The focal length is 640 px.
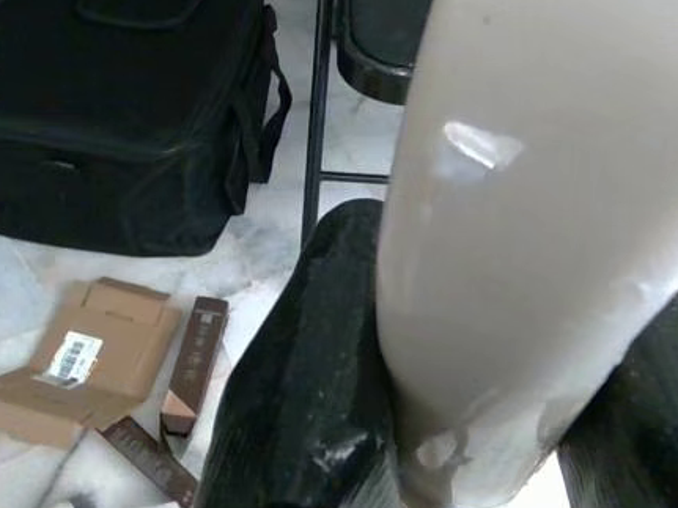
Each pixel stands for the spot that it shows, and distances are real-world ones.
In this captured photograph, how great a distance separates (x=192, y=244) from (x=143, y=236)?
2.66 inches

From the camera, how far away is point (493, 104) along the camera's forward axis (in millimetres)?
65

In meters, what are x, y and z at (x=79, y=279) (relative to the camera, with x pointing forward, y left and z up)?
(0.904, 0.363, -0.035)

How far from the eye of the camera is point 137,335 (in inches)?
33.22

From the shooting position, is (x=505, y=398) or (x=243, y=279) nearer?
(x=505, y=398)

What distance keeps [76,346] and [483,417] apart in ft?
2.788

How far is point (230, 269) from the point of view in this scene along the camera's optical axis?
3.043 ft

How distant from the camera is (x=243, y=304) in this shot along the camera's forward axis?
898 mm

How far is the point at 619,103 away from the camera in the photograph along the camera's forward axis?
5.9 centimetres

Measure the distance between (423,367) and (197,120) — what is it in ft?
2.448

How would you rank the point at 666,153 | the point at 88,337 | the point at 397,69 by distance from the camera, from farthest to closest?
the point at 88,337 → the point at 397,69 → the point at 666,153

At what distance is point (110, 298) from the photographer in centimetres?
87.2

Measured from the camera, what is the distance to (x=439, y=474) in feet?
0.241

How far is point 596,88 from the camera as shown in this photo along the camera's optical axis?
59 millimetres

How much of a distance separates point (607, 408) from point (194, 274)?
35.00 inches

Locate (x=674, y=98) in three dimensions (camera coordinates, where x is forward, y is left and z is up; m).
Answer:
(0.057, -0.031, 0.014)

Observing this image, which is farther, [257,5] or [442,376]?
[257,5]

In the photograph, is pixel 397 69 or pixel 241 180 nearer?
pixel 397 69

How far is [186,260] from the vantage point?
0.931 metres

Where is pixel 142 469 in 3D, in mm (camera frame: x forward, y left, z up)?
(745, 224, -245)

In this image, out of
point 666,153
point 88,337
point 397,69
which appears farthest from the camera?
point 88,337

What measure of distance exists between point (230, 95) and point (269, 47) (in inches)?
6.76

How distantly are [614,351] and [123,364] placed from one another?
0.826m
